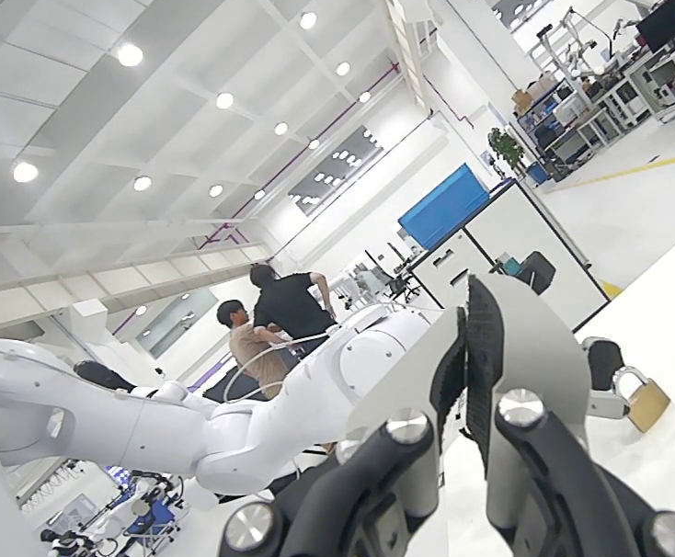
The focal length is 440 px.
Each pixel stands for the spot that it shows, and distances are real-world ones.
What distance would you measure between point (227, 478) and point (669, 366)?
1.778ft

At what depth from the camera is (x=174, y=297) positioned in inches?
249.02

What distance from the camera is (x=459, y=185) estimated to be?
2150mm

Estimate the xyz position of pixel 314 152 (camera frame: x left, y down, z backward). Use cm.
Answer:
(28.3, -177.8, -636.2)

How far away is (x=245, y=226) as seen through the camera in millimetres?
6668

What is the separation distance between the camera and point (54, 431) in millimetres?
562

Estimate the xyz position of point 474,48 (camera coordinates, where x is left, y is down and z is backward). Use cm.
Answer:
(-149.1, -257.6, -472.5)

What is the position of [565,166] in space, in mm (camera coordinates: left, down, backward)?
(-3003, -1540, -5437)

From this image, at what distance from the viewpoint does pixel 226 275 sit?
6700 millimetres

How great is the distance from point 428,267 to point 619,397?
6.032ft

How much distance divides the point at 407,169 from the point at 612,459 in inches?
225.99

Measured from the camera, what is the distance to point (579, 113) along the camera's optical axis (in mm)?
5284

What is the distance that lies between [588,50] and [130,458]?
6.732 metres

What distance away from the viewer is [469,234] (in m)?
2.148

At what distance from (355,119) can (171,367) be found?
4.115 m

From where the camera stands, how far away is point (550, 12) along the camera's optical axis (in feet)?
18.330

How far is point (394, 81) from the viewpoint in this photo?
240.59 inches
